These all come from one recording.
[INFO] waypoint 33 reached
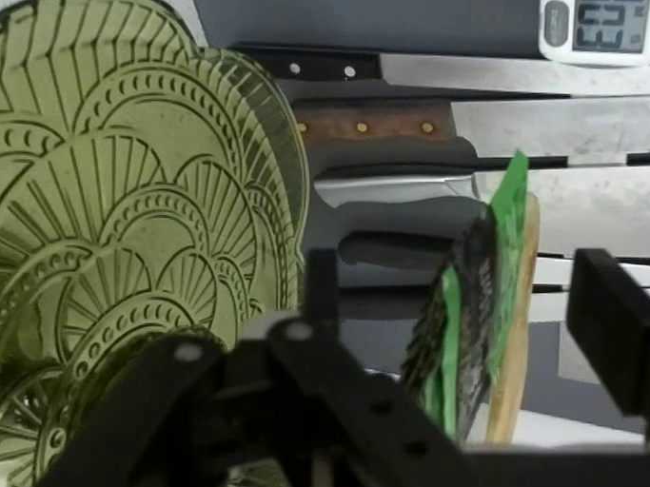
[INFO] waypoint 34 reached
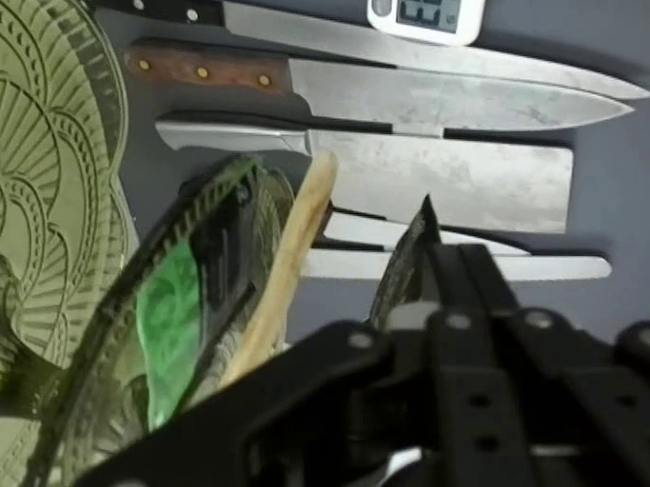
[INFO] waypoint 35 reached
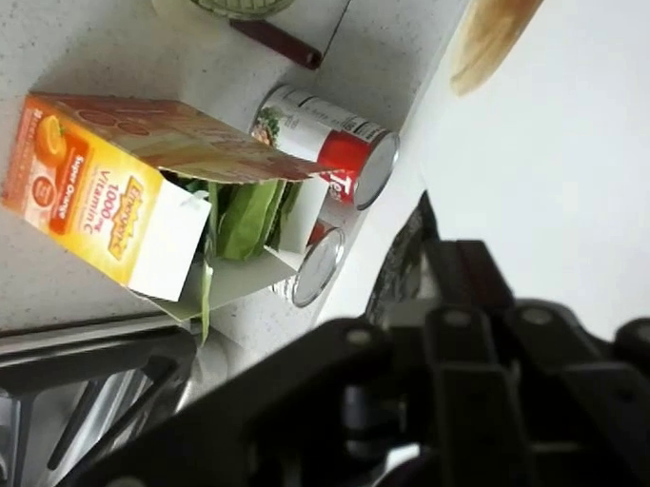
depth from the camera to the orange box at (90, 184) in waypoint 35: 360 mm
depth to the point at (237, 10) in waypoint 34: 425 mm
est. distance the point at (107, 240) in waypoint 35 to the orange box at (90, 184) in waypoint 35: 30 mm
